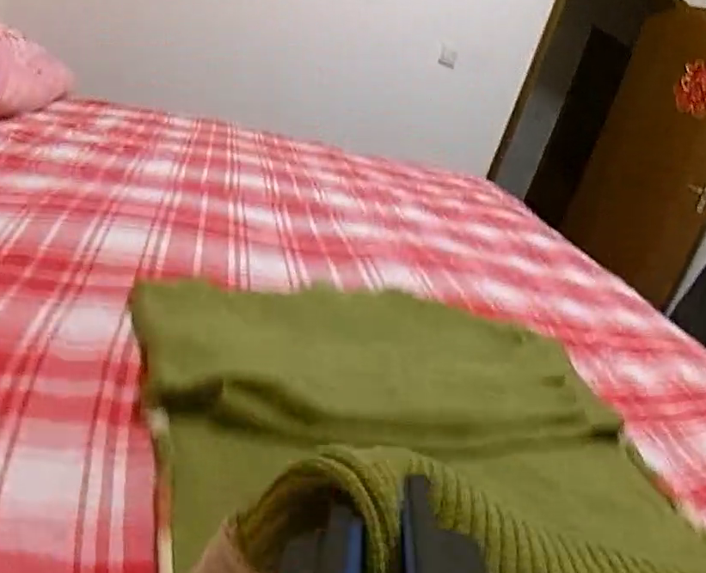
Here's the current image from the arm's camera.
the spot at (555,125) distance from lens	420.9 cm
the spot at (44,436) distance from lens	25.1 cm
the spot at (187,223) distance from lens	59.5 cm
